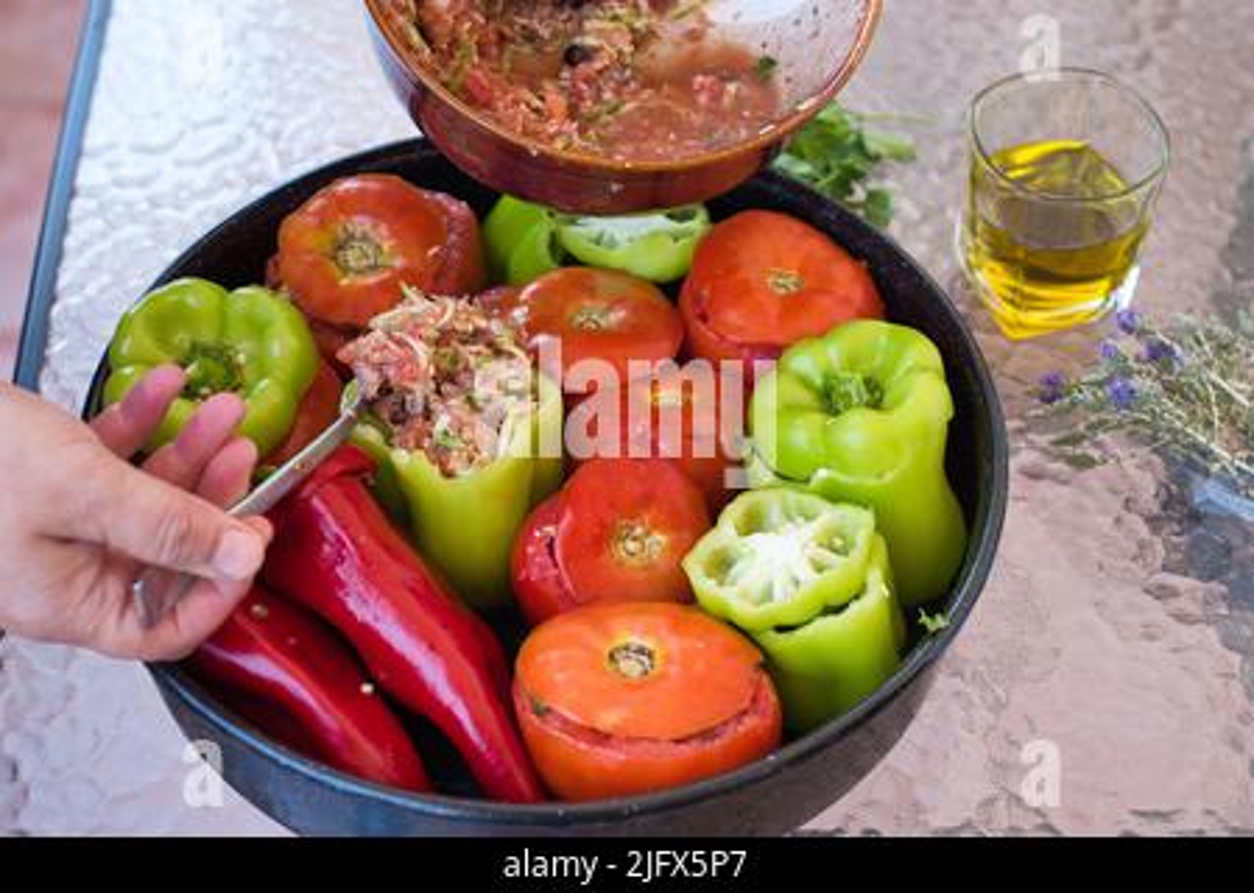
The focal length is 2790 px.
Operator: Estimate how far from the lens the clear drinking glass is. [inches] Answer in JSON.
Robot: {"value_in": 44.2}
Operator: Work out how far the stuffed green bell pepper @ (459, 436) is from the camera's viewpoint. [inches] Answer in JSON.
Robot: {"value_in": 40.6}
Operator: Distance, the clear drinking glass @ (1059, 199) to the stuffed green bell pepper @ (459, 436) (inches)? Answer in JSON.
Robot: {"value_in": 10.7}
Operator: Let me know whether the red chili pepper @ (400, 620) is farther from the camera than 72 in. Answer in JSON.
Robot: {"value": false}
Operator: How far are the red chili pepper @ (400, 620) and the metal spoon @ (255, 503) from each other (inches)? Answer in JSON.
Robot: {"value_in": 2.6}
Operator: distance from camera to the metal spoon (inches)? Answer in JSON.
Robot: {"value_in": 38.9}
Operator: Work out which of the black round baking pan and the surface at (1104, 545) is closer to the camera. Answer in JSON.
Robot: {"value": "black round baking pan"}
